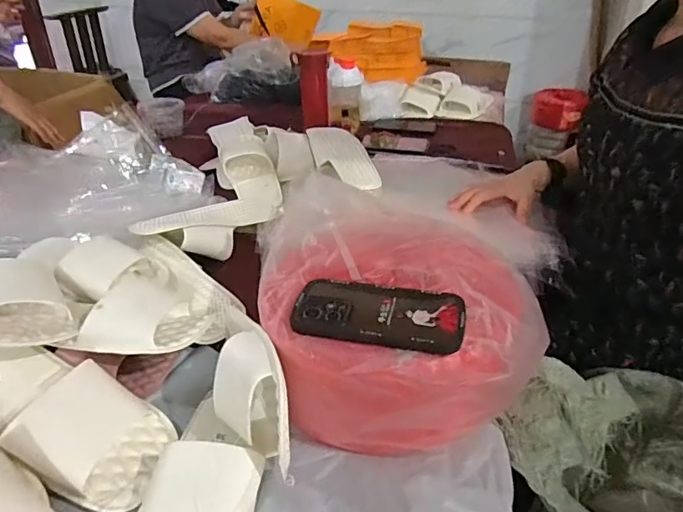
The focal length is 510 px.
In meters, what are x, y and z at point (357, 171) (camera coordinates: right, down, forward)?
(0.031, -0.162, 0.969)

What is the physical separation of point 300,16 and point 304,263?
1.708 m

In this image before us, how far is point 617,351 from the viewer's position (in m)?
0.809

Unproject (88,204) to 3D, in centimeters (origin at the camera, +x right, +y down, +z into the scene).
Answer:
(-40.1, -8.1, 80.5)

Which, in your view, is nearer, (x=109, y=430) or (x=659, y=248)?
(x=109, y=430)

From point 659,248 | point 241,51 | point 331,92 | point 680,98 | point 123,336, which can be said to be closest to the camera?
point 123,336

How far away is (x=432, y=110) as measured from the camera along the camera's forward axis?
151.6cm

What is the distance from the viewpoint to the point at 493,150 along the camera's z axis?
1221 mm

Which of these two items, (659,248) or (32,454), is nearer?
(32,454)

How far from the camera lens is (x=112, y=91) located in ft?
5.866

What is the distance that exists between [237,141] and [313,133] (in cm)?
16.1

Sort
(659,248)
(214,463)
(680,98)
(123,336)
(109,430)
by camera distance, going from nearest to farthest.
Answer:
1. (214,463)
2. (109,430)
3. (123,336)
4. (680,98)
5. (659,248)

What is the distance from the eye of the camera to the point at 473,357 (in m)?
0.453

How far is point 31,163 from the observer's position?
0.938 meters

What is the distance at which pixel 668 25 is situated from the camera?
2.370ft

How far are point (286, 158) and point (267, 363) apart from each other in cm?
62.4

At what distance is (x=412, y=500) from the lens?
458mm

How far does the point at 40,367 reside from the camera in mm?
533

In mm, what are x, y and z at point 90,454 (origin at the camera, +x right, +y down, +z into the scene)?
(-231, 183, 467)

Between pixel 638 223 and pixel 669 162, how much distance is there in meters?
0.102

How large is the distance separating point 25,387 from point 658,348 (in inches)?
33.62

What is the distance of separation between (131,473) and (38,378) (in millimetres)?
149

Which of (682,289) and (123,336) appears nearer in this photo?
(123,336)
